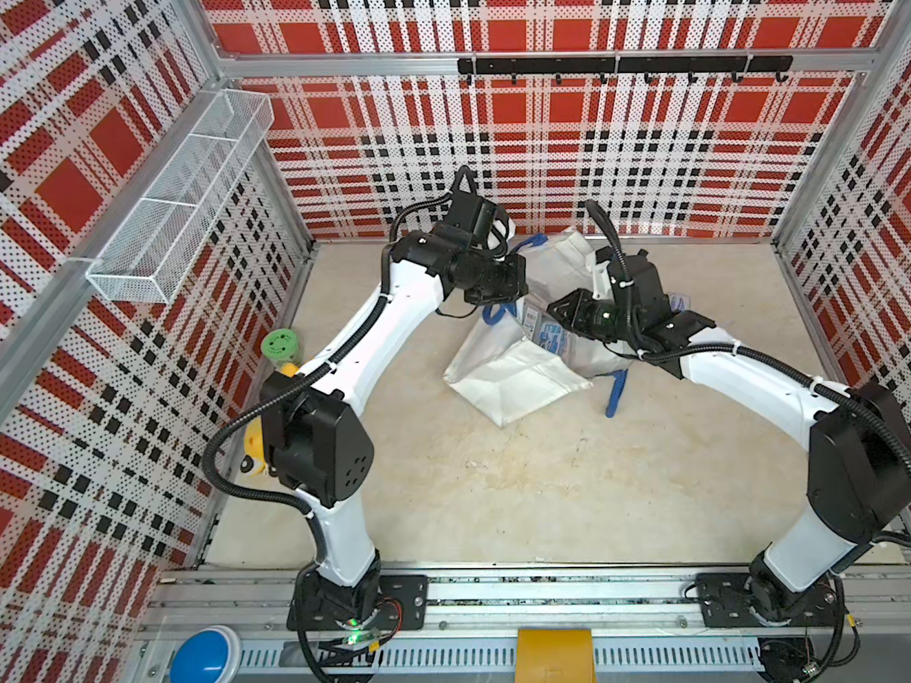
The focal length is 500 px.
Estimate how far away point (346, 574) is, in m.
0.62
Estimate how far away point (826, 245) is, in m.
1.10
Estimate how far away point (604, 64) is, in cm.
89.7
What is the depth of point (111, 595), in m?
0.69
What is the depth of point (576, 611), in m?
0.75
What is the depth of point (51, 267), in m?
0.61
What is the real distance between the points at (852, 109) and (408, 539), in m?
1.12
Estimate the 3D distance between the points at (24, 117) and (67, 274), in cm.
18.4
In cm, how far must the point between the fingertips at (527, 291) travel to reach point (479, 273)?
16.3
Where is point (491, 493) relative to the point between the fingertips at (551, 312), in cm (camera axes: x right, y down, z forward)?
-10.3, 30.8, 0.0
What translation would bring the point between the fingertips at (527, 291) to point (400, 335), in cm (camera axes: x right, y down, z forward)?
-14.1, 4.7, -29.2
